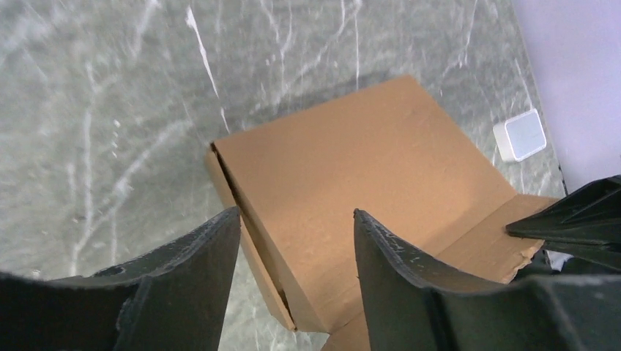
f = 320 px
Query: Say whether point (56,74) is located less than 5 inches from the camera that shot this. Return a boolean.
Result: False
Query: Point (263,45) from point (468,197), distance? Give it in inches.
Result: 11.0 inches or so.
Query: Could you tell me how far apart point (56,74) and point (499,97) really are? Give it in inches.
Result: Roughly 24.6 inches.
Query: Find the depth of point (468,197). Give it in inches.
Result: Its depth is about 12.2 inches.
